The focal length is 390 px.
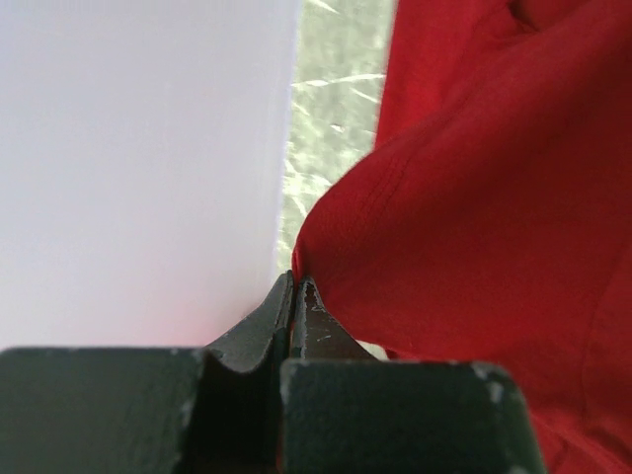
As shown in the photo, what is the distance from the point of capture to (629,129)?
18.7 cm

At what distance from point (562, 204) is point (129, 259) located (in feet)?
1.299

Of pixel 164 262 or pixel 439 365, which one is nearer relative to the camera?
pixel 439 365

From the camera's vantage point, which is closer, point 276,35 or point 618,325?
point 618,325

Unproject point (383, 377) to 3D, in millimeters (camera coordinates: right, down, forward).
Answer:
(6, 12, 32)

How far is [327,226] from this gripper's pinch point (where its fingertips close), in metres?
0.034

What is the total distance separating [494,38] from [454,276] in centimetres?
14.9

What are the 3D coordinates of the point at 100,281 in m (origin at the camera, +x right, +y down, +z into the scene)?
(-0.228, 0.045, 0.408)

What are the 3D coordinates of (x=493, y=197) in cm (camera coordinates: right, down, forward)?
(9.6, -2.3, 20.7)

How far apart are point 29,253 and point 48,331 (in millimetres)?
91

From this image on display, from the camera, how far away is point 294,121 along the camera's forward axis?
442 millimetres

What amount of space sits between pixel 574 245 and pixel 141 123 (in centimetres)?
36.7

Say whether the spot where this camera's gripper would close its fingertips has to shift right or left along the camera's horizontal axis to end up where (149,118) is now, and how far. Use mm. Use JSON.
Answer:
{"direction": "left", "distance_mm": 154}

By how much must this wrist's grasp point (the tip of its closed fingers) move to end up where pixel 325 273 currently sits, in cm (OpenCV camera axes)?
(1.0, -0.3, 1.7)

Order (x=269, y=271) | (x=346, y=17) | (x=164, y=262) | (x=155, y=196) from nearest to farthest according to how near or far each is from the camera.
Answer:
(x=346, y=17), (x=155, y=196), (x=164, y=262), (x=269, y=271)

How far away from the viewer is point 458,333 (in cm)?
22.6

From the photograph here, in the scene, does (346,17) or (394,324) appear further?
(346,17)

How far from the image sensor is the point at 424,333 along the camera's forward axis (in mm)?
230

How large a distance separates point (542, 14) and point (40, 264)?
450mm

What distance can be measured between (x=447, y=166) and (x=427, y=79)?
0.115 metres

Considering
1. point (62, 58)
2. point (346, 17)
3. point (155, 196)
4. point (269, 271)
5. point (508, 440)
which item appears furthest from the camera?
point (269, 271)

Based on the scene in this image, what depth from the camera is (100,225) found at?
1.265 ft

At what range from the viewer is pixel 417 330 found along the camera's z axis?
23.0 cm

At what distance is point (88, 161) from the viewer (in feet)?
1.173

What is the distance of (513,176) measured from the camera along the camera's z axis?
202 mm

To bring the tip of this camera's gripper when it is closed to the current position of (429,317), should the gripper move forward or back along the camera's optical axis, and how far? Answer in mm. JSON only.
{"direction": "forward", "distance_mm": 78}

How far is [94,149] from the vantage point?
35.6 centimetres
